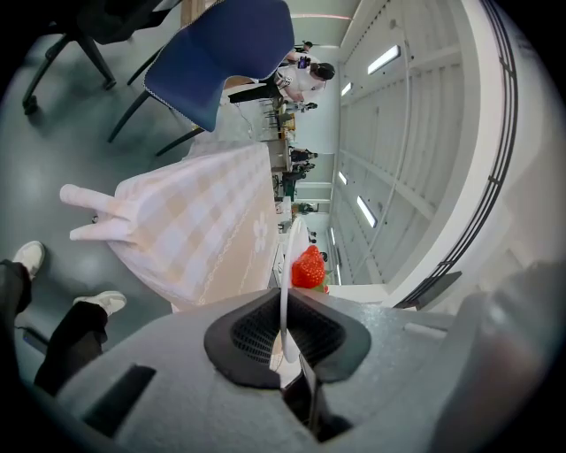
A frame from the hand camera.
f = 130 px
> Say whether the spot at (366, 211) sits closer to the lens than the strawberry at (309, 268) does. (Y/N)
N
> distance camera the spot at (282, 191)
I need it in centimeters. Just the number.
472.6
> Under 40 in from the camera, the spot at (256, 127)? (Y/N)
N
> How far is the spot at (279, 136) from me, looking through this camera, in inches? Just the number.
148.4
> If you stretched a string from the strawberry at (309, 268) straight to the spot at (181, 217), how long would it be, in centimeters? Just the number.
19.7
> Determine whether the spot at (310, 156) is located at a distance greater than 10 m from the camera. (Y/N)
N
